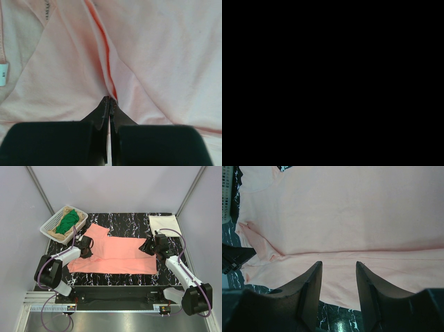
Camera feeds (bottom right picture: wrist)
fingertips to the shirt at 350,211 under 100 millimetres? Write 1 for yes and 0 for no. 0
